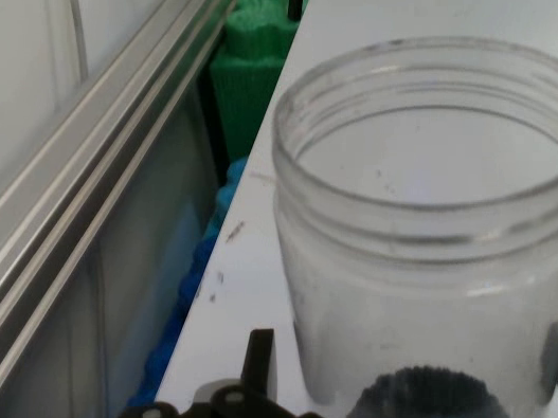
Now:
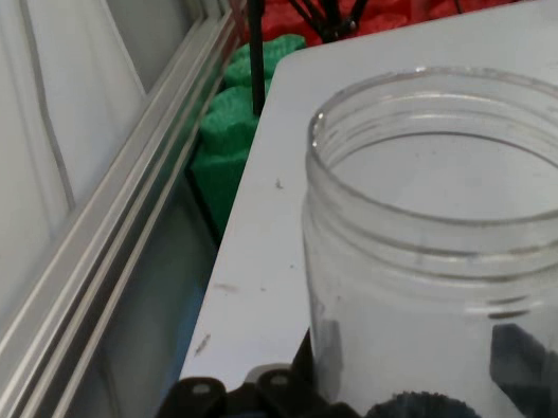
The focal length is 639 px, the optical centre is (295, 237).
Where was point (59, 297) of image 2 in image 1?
[67, 166]
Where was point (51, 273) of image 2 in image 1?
[58, 141]
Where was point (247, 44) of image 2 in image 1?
out of view
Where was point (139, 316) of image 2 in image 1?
[133, 215]
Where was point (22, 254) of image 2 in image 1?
[26, 116]
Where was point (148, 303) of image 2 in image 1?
[144, 203]
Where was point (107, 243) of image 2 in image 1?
[122, 120]
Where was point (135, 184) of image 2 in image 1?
[156, 65]
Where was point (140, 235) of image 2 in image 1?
[155, 121]
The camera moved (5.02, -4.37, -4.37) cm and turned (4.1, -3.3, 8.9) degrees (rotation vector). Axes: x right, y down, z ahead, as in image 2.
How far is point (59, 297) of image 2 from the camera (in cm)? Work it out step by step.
Same point in image 1: (67, 166)
Lens distortion: small
With the camera's turn undone = (67, 166) rotated by (-4.1, 3.3, -8.9) degrees = (104, 245)
Shift in y = 245 − 297 = -52 px
Pixels from centre = 245 − 237 = 8 px
Depth = (focal length × move down − pixels from centre × move ahead) / shift = (639 × (-4.37) − 8 × (-4.37)) / (-52) = (-2792.43 − (-34.96)) / (-52) = -2757.47 / (-52) = 53.0 cm
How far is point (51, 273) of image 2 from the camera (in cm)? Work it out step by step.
Same point in image 1: (58, 141)
Lens distortion: small
With the camera's turn undone = (58, 141) rotated by (-4.1, 3.3, -8.9) degrees = (92, 223)
Shift in y = 223 − 273 = -50 px
Pixels from centre = 223 − 237 = -14 px
Depth = (focal length × move down − pixels from centre × move ahead) / shift = (639 × (-4.37) − (-14) × (-4.37)) / (-50) = (-2792.43 − 61.18) / (-50) = -2853.61 / (-50) = 57.1 cm
